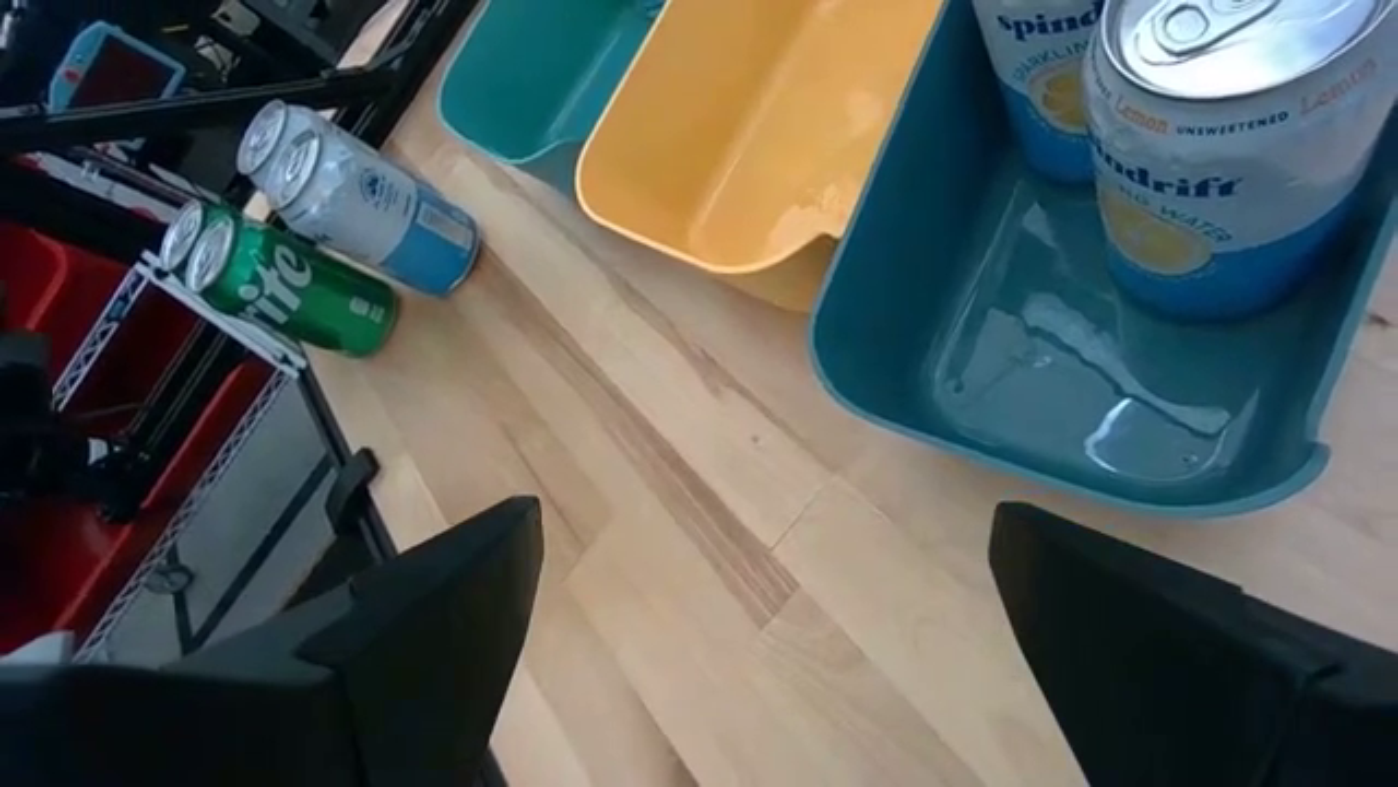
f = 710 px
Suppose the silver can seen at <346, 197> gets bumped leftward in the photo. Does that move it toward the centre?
no
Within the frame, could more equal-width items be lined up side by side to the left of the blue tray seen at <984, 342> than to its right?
yes
